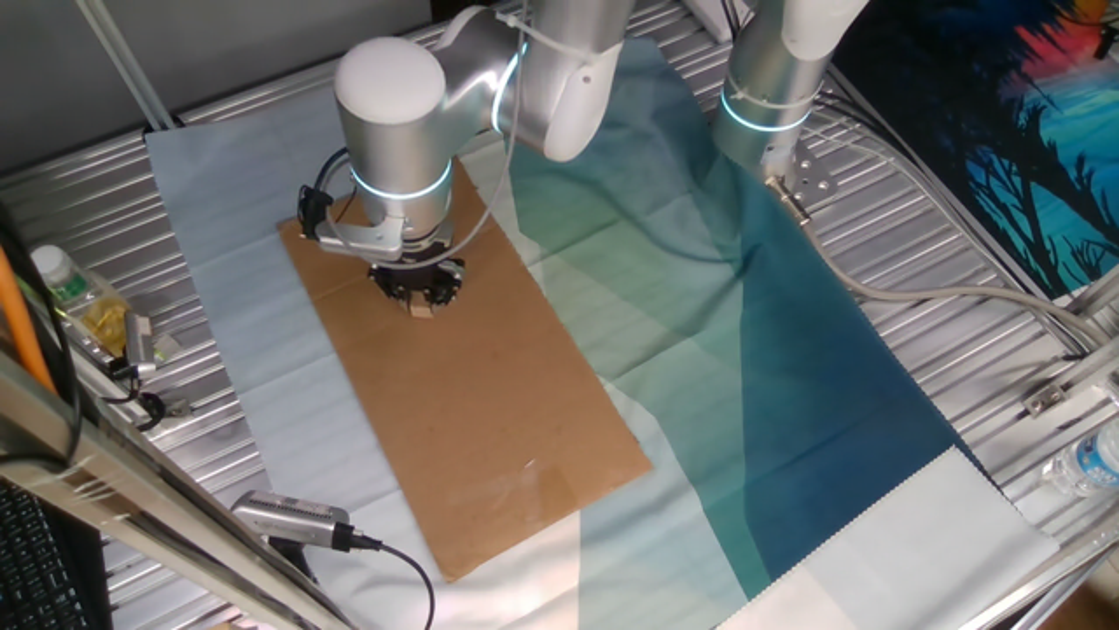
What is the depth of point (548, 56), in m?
0.733
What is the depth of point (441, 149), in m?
0.774
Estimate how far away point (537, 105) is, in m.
0.755
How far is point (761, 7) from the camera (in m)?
0.957
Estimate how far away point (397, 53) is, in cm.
67.5
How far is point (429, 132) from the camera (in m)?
0.733
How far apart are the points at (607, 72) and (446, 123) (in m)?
0.157
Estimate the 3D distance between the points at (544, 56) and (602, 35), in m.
0.056
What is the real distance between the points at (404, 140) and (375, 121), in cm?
3.5
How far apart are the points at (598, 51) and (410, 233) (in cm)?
27.9
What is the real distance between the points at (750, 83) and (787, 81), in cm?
4.7
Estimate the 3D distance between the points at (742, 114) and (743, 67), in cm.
7.3
